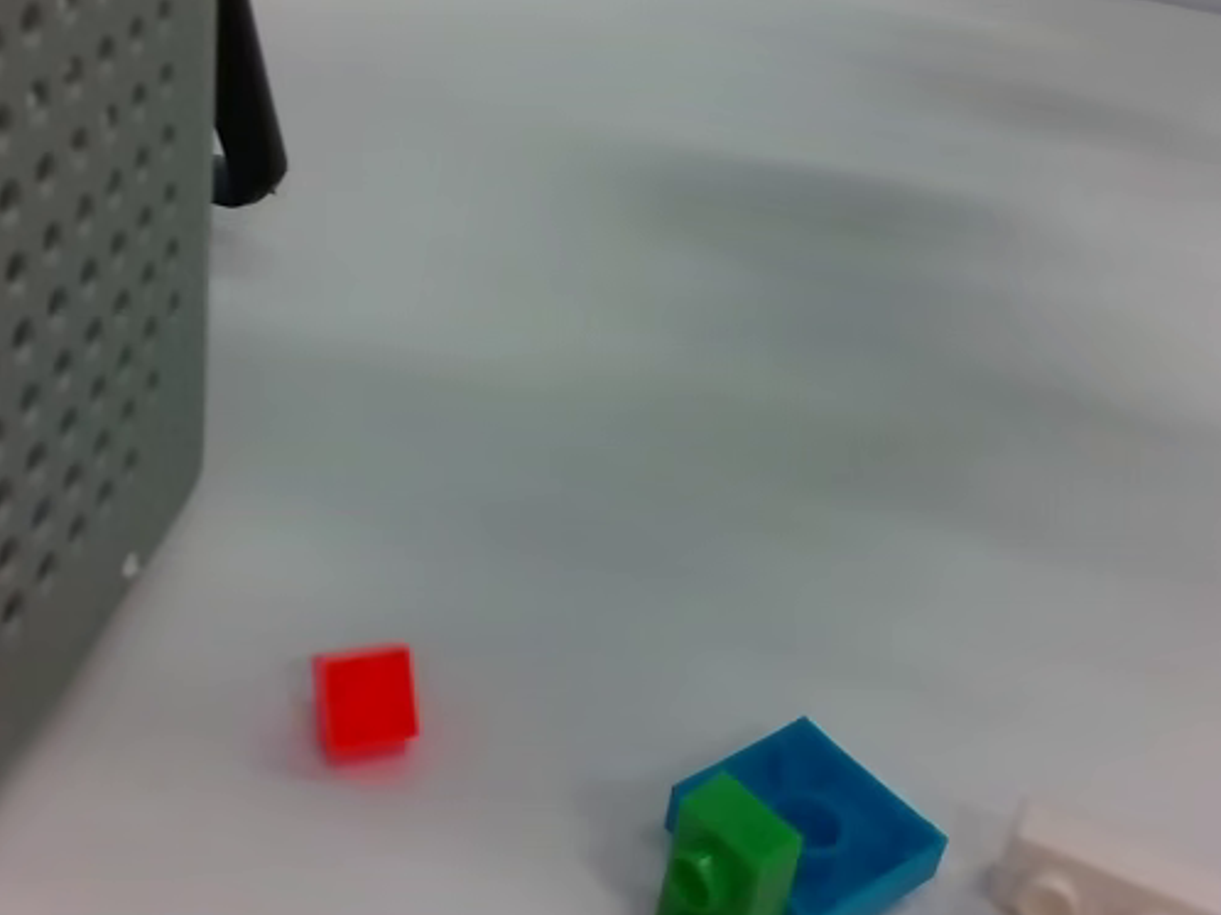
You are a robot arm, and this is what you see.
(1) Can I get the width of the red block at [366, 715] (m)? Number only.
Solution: 0.016
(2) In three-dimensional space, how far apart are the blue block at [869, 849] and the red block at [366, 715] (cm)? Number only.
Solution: 8.4
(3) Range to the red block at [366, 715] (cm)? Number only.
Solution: 25.2
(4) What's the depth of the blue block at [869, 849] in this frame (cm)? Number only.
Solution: 23.4
